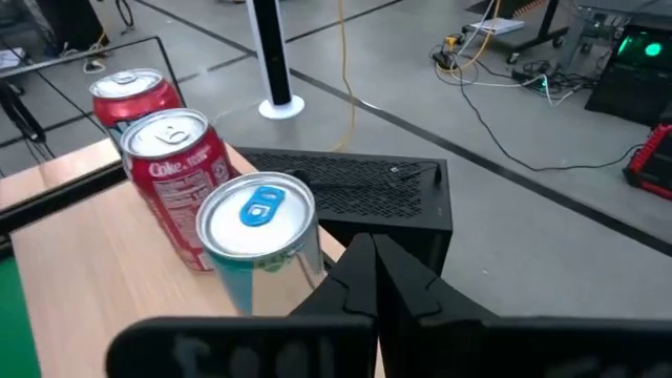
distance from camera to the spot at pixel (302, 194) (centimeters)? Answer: Roughly 16.6 centimeters from the viewpoint.
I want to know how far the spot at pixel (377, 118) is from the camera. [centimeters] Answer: Roughly 210.7 centimeters from the viewpoint.
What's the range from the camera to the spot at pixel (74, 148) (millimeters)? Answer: Somewhere near 1998 millimeters.
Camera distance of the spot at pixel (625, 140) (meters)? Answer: The depth is 1.844 meters.
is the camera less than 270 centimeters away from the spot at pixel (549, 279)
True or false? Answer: true
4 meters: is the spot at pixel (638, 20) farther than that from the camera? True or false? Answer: false
